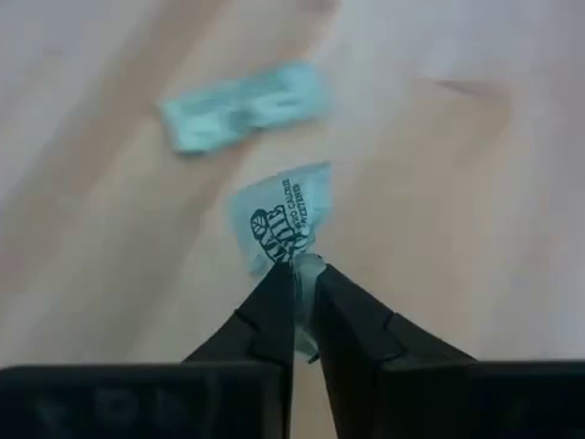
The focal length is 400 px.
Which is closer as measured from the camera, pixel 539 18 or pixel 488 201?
pixel 488 201

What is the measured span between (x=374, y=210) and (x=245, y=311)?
0.082 meters

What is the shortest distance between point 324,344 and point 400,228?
0.066 m

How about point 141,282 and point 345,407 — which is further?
point 141,282

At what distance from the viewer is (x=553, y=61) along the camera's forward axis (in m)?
0.180

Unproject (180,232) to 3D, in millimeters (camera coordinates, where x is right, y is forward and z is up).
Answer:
(-39, 135, -4)

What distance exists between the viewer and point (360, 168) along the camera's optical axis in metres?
0.151

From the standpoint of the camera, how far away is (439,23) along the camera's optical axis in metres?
0.183

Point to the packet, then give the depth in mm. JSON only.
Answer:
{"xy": [240, 109], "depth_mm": 153}

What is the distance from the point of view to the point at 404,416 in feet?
0.169

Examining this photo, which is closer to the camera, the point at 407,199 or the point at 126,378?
the point at 126,378

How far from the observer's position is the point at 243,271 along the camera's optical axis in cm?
13.1

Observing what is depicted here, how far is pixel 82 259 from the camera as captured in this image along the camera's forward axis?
0.129 m

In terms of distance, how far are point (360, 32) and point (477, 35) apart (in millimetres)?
54

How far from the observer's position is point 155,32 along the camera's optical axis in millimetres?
167

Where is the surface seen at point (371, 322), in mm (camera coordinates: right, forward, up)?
(14, 72, -19)

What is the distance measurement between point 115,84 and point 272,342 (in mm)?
136

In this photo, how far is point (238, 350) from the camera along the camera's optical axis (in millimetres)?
61
